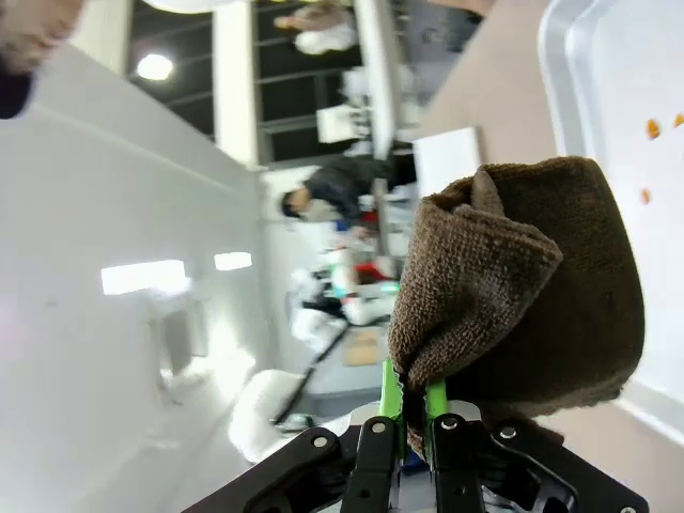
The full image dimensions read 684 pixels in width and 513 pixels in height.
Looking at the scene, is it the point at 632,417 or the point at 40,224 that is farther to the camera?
the point at 40,224

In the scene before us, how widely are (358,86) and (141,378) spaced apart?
3.936 meters

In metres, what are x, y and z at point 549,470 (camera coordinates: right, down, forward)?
(0.048, 0.046, 0.070)

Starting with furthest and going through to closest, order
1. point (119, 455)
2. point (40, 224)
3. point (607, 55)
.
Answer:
point (119, 455) → point (40, 224) → point (607, 55)

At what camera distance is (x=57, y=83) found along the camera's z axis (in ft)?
5.647

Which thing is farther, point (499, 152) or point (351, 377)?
point (351, 377)

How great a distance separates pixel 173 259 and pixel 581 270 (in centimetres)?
337.5

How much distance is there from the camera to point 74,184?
6.343 ft

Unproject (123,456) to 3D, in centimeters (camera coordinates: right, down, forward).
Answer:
(-132.1, 117.1, 197.6)

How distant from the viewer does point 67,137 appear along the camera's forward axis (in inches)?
73.38

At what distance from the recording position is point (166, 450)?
2474mm

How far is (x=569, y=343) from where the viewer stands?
116mm

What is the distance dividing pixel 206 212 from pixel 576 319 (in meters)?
4.162

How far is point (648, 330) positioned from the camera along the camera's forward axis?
239 mm

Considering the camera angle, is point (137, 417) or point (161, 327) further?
point (161, 327)

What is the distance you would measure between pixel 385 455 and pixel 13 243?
2.077 m

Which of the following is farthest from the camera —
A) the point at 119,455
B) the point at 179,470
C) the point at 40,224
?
the point at 179,470

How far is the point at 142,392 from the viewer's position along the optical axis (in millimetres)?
2382

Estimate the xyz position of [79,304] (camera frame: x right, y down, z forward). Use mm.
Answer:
(-1477, 206, 1907)

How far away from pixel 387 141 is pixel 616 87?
1603mm

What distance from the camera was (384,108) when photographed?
1.735 m

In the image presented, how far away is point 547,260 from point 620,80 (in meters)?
0.267

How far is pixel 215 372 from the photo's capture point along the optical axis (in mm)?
3589
